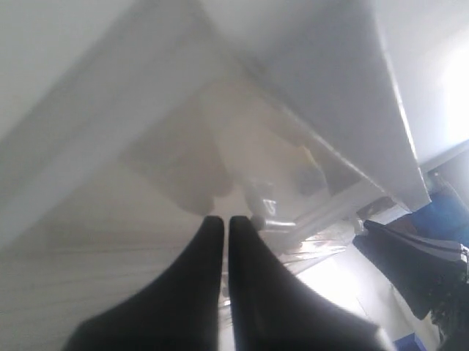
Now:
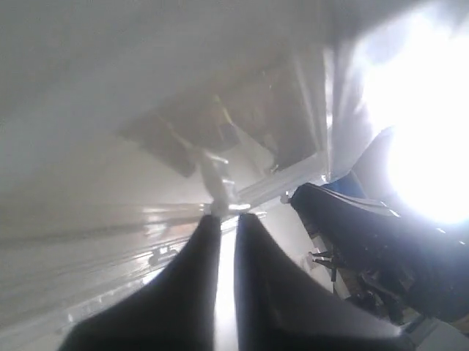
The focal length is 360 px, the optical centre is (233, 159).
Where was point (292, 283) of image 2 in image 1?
on the gripper
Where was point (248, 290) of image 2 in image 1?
on the gripper
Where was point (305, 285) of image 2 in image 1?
on the gripper
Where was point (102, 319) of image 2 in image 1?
on the gripper
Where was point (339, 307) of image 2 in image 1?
on the gripper
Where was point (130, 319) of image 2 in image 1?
on the gripper
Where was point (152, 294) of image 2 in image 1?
on the gripper
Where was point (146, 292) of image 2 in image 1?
on the gripper
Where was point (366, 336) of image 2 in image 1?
on the gripper
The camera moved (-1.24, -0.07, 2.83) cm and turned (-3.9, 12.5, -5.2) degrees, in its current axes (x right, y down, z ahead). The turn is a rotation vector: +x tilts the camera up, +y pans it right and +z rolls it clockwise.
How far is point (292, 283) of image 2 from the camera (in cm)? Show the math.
Same point in image 1: it moves with the camera, so can't triangulate
Depth by eye ≈ 7.5 cm
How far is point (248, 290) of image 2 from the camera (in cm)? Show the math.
Same point in image 1: it moves with the camera, so can't triangulate
Depth by eye ≈ 7.1 cm
